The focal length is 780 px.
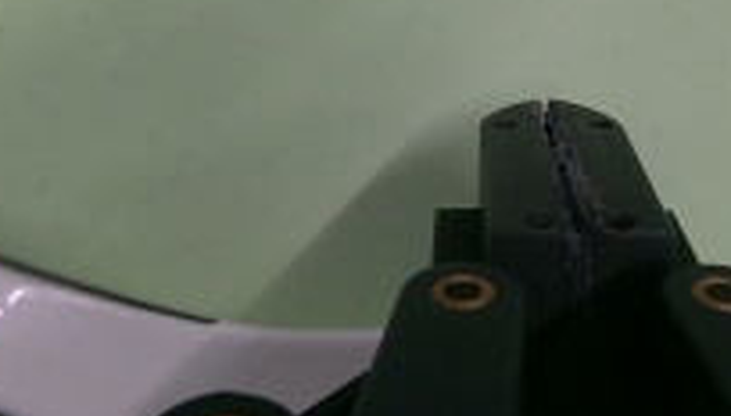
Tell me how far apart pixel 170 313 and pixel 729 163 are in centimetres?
8.7

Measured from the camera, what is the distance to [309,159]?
11.6 cm

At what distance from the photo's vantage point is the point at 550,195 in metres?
0.079

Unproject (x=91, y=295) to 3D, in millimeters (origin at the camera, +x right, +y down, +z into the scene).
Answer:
(-33, 10, 101)

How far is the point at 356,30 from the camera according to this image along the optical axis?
0.402ft

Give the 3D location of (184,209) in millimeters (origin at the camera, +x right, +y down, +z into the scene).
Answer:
(-25, 0, 113)

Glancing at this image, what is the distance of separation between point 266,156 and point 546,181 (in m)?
0.048

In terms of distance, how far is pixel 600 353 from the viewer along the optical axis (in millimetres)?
75

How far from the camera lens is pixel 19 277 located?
10.2 cm

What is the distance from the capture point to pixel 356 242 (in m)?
0.113

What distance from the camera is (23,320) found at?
0.296 feet

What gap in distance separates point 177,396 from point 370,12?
65 millimetres

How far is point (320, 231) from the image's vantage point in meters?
0.113

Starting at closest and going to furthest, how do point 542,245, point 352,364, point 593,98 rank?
point 542,245 < point 352,364 < point 593,98

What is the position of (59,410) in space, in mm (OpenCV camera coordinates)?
(-32, 21, 92)

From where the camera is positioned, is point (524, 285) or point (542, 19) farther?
point (542, 19)

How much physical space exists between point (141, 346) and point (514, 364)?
0.151 ft

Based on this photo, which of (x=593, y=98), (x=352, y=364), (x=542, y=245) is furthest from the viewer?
(x=593, y=98)

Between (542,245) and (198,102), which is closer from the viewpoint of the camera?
(542,245)

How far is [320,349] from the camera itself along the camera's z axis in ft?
0.343

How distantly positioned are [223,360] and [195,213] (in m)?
0.028

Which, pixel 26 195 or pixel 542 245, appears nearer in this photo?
pixel 542 245
